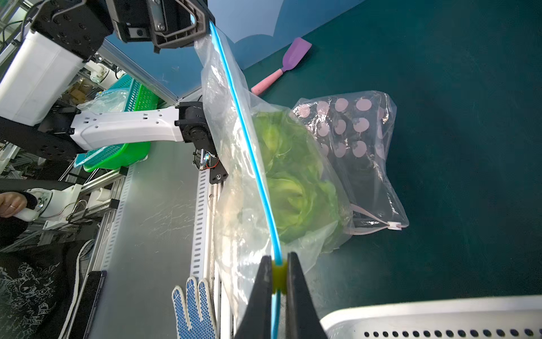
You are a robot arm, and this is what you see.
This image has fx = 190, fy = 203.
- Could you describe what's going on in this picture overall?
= A clear plastic bag with a blue strip along its opening and something leafy and green inside is held up near dark gripper fingers, with a white and black robot arm at the upper left. A second clear bag with pink dots and a spatula with a pink handle lie on a dark green surface. A patterned glove and parts of a white and a green basket are also in view.
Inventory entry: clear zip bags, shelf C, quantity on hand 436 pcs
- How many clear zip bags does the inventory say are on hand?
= 436 pcs
- Using depth, how far is the yellow slider near (x=278, y=275) from the point at (x=135, y=291) (meters)? Digits only.
= 0.607
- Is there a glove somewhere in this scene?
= Yes, there is.
- Taking 0.04 meters as the threshold, is the yellow slider near (x=278, y=275) beyond it from the camera? Return a boolean.
= True
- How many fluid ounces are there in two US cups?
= Two US cups equal 16 US fluid ounces.
- Find the distance between the point at (x=495, y=306) and the point at (x=99, y=221). [meters] Digits only.
= 1.072
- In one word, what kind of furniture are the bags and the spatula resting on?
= Table
